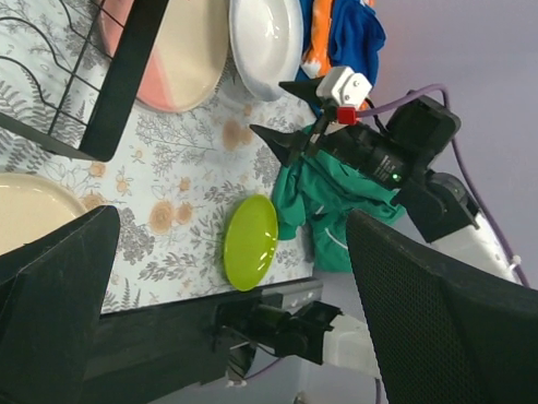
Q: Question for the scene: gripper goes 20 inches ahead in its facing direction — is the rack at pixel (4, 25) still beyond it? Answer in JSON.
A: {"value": false}
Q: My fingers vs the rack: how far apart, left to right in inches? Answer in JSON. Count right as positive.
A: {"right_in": -7.5}
